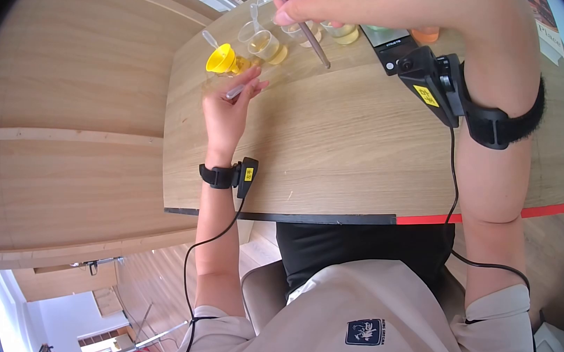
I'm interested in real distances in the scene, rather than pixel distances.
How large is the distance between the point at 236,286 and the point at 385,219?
281 millimetres

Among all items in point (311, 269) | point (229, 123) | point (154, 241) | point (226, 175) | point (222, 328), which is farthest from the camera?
point (154, 241)

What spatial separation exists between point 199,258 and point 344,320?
269 millimetres

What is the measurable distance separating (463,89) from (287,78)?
33.0 cm

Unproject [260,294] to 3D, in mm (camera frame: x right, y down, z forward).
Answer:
(-65, 346, 560)

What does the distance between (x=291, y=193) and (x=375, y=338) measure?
26.7 centimetres

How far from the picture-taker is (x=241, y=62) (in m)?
0.397

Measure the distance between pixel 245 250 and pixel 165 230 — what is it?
1.985 ft

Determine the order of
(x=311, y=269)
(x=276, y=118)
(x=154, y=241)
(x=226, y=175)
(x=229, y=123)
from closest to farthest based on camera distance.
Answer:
(x=229, y=123)
(x=226, y=175)
(x=276, y=118)
(x=311, y=269)
(x=154, y=241)

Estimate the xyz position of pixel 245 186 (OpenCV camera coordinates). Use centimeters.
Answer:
(-6.3, 1.8, 37.4)

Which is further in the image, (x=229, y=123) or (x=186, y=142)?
(x=186, y=142)

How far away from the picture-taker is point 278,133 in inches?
15.18

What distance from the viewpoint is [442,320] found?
165mm

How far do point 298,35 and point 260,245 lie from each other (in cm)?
128.7

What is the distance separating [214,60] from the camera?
36.4 centimetres

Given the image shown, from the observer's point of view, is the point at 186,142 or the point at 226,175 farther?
the point at 186,142

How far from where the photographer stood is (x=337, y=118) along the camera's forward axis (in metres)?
0.326

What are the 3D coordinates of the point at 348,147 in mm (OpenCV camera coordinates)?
(101, -45, 316)

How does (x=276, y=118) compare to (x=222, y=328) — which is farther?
(x=276, y=118)

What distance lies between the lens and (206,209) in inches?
13.58

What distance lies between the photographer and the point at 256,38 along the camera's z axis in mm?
387

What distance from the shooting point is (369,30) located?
0.916ft

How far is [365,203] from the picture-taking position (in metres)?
0.301
